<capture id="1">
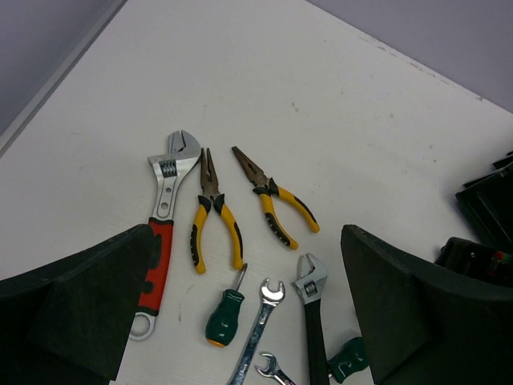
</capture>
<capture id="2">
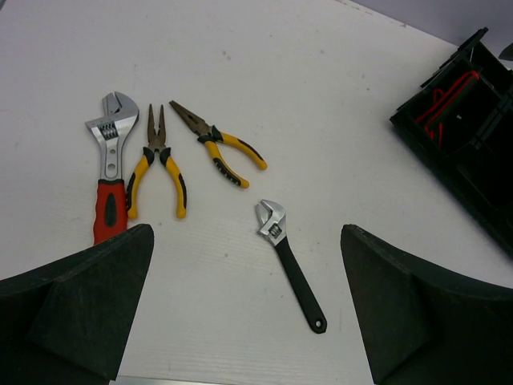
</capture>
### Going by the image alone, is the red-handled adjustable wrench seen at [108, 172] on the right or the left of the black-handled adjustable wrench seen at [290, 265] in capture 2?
Left.

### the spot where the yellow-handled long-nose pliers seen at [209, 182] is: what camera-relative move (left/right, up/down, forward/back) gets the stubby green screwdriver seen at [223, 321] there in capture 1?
Left: 0.025m, up: 0.151m and forward: 0.069m.

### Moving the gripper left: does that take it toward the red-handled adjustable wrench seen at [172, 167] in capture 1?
Yes.

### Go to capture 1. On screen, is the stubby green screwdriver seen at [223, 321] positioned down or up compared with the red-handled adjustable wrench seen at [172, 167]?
Down.

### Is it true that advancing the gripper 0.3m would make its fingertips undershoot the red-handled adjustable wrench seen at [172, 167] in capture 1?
No.

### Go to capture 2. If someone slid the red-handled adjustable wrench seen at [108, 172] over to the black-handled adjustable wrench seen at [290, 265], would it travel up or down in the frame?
Down.

